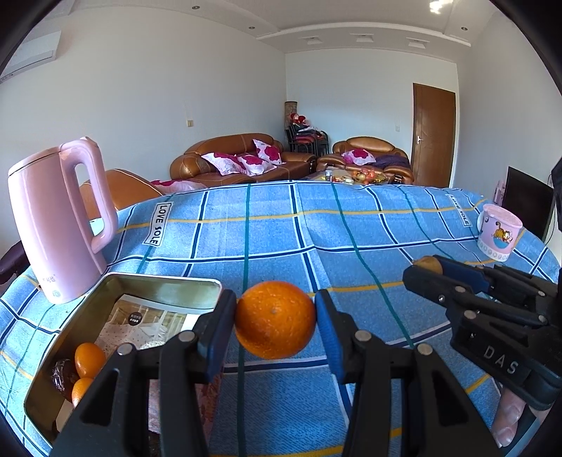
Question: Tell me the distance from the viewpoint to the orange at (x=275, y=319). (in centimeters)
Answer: 10.2 cm

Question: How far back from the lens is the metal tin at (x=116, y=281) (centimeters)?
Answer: 19.1 cm

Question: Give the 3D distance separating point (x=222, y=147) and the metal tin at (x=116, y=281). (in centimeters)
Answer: 265.7 cm

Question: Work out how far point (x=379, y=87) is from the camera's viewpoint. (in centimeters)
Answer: 293.2 cm

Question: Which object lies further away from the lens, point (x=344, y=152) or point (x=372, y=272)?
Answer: point (x=344, y=152)

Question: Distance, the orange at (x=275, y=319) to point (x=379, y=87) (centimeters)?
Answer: 452.3 cm

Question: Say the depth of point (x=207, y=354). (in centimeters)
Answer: 7.0 cm

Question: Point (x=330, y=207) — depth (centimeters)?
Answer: 34.9 cm

